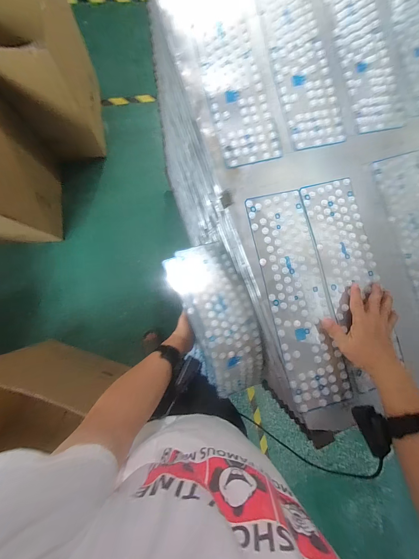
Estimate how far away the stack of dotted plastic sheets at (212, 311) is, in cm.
52.9
